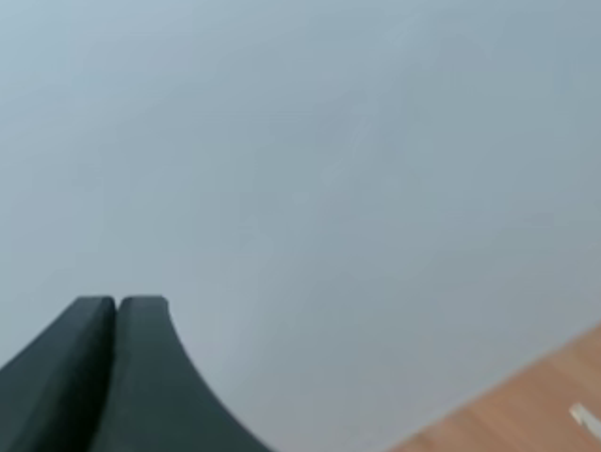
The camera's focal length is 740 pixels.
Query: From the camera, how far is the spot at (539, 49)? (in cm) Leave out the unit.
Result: 55.2
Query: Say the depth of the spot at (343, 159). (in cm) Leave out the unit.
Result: 51.9
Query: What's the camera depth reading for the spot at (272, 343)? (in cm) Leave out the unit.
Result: 55.7
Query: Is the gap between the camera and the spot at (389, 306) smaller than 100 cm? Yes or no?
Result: yes
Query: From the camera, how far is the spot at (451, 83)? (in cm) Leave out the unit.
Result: 53.1
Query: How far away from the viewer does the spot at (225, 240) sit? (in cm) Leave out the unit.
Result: 50.5
